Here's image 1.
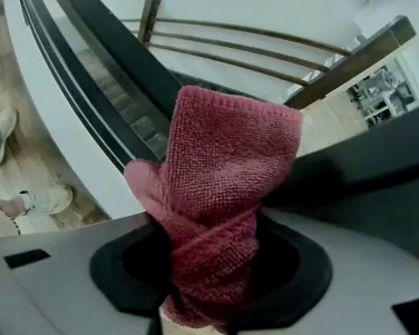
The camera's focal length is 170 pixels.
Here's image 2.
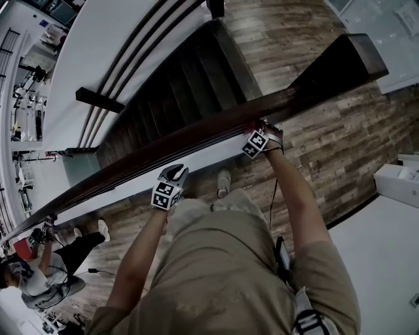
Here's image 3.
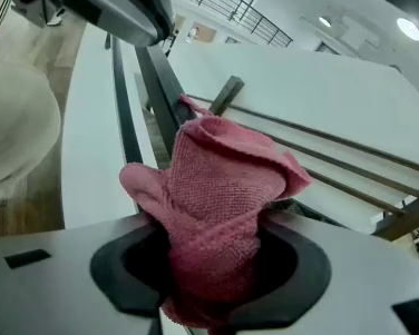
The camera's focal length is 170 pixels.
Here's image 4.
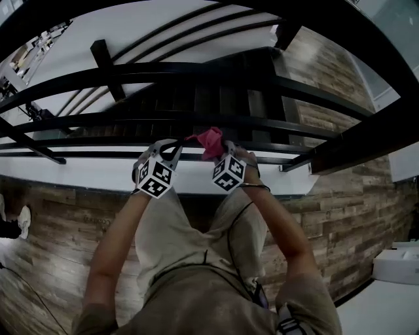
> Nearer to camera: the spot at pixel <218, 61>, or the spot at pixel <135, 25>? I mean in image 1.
The spot at pixel <218, 61>.
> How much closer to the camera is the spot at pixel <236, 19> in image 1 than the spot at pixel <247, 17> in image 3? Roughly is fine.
3.4 metres.
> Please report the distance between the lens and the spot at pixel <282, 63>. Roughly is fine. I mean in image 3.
1.5 metres.
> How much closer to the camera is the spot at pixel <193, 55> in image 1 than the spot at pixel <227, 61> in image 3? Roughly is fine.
0.3 metres.
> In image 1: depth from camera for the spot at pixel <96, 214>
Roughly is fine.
0.8 metres.
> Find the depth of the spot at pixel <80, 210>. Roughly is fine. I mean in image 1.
0.7 metres.
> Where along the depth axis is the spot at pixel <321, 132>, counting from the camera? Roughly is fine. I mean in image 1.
2.0 metres.
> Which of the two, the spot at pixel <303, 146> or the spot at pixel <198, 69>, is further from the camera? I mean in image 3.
The spot at pixel <198, 69>.
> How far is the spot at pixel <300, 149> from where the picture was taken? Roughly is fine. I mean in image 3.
1.5 metres.
